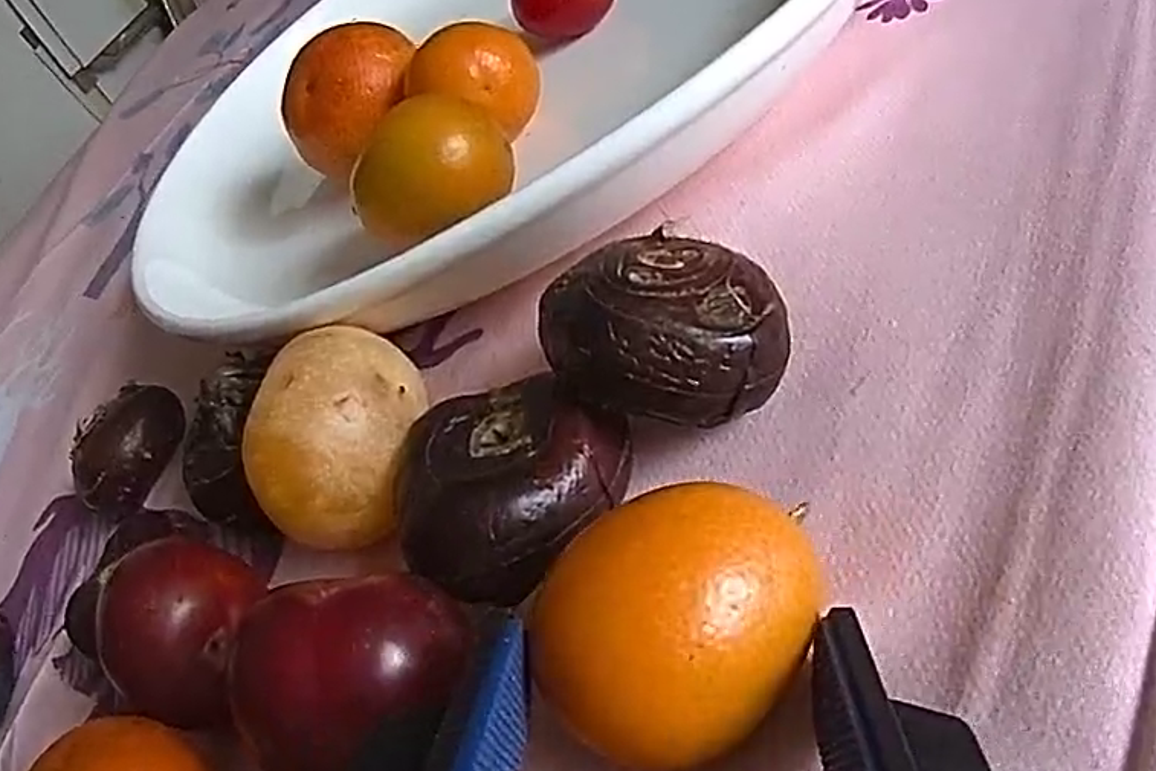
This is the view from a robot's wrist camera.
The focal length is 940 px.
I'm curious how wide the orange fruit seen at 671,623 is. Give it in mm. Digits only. 33
